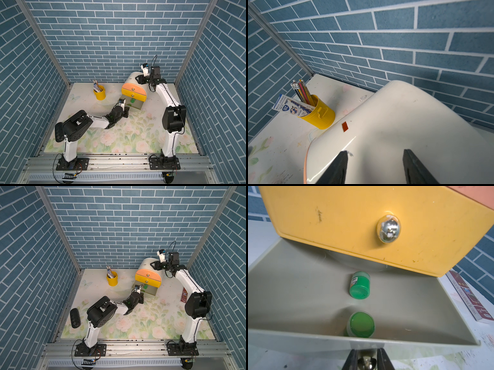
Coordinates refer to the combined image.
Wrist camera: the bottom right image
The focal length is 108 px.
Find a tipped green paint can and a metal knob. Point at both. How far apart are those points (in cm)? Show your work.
Tipped green paint can: pixel (360, 286), depth ~ 15.6 cm
Metal knob: pixel (367, 367), depth ~ 8.6 cm
Gap in the image plane ~ 6.3 cm
Depth gap = 15.6 - 8.6 = 7.0 cm
Total distance = sqrt(gap in the image plane**2 + depth gap**2) = sqrt(6.3**2 + 7.0**2) = 9.4 cm
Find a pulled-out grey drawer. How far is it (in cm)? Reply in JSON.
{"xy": [283, 289], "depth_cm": 11.8}
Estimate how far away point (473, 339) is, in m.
0.101
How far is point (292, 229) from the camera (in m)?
0.105
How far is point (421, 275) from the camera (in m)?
0.164
